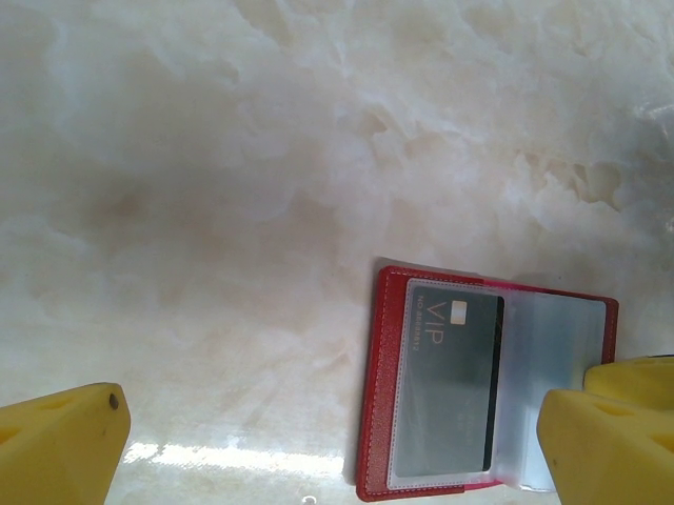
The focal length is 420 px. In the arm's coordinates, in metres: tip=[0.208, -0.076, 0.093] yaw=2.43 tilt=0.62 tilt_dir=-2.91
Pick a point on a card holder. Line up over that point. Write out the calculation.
Card holder: pixel (381, 421)
Where the gripper would land: (254, 344)
Gap right in the picture: about 0.056 m
Gap up in the picture: about -0.036 m
Picture right, in the arm's axes = (cos(yaw), sin(yaw)) = (cos(2.43), sin(2.43)) = (-0.757, 0.653)
Picture up, in the arm's axes = (-sin(yaw), cos(yaw)) = (-0.653, -0.757)
Move = gap right * picture right + gap up * picture up = 0.056 * (-0.757, 0.653) + (-0.036) * (-0.653, -0.757) = (-0.019, 0.064) m
Goal = tip + move = (0.208, -0.076) + (-0.019, 0.064) = (0.189, -0.012) m
Length of the move = sqrt((-0.019)^2 + 0.064^2) = 0.067 m
Lined up to begin with (within 0.02 m)? 0.067 >= 0.02, so no
